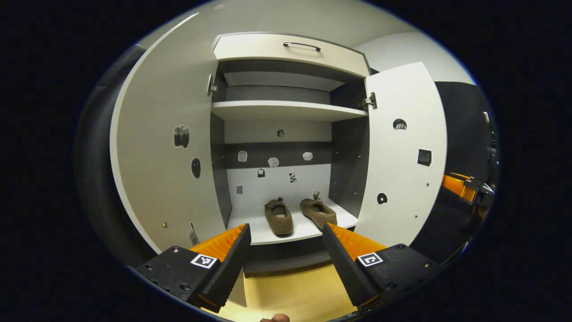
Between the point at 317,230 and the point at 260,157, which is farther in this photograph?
the point at 260,157

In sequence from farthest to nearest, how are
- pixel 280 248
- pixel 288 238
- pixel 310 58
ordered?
pixel 280 248
pixel 288 238
pixel 310 58

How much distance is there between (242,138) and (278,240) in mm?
471

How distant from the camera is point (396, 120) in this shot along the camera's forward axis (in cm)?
28.4

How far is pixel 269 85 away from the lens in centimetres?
55.5

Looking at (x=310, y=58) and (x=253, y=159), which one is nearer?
(x=310, y=58)

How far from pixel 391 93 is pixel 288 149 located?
19.25 inches

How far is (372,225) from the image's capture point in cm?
37.4

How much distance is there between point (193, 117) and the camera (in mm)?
195

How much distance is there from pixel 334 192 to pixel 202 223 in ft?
1.969

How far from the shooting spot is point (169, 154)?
0.128m

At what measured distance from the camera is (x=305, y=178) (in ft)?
2.242

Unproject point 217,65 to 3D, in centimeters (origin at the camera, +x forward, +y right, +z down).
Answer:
(26.5, -18.4, -29.9)

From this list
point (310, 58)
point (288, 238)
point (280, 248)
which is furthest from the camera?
point (280, 248)

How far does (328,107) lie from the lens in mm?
380

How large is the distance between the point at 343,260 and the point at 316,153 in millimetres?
620

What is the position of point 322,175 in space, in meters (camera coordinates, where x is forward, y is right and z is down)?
(0.701, 0.187, 0.072)

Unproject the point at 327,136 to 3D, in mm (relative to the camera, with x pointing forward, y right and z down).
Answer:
(664, 202, -147)

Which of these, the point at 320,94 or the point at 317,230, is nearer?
the point at 317,230

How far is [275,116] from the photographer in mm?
524

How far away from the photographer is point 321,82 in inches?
19.33

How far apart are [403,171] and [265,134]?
0.536 meters

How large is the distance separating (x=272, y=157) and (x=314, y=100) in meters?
0.369
